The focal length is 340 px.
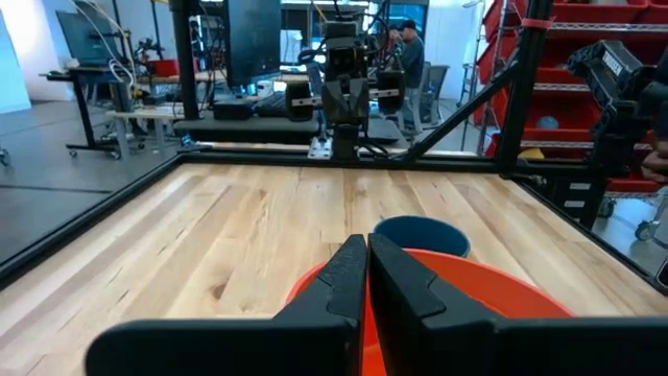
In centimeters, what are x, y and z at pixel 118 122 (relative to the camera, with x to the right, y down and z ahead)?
(-189.9, -59.6, 291.2)

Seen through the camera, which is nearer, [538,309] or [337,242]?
[538,309]

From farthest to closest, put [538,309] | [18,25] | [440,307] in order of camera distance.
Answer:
[18,25], [538,309], [440,307]

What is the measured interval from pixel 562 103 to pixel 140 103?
3.500 m

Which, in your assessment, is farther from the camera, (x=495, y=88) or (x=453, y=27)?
(x=453, y=27)

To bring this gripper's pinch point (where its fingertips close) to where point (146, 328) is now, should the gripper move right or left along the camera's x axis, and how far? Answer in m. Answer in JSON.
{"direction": "left", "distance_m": 0.029}

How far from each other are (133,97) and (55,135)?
2183 mm

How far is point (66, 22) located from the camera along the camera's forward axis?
11.013ft

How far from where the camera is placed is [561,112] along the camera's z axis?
225.3cm

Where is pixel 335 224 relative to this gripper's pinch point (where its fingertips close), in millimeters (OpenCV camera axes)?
(-12, 31, 407)

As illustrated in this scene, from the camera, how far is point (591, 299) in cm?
36.9

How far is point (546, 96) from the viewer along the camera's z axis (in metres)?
2.215

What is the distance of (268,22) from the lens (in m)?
1.224

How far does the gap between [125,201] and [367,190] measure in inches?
16.47

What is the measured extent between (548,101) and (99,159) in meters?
4.270

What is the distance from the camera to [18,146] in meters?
3.981

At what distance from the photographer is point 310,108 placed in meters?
0.554

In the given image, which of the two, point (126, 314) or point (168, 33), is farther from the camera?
point (168, 33)

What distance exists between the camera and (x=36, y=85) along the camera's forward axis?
518.6cm

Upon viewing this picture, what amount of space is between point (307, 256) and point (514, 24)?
263.8cm

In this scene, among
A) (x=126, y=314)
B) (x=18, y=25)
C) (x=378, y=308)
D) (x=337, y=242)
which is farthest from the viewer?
(x=18, y=25)

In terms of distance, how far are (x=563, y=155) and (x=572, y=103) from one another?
35.0cm

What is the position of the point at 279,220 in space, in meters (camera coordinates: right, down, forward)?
(-0.088, 0.045, 0.518)

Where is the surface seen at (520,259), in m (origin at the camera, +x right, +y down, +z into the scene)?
(0.239, 0.089, 0.439)

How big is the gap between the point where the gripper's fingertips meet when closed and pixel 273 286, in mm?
289

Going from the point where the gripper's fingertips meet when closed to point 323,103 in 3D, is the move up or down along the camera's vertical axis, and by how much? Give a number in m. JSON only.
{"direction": "up", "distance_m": 0.157}

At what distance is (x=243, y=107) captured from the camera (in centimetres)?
113.6
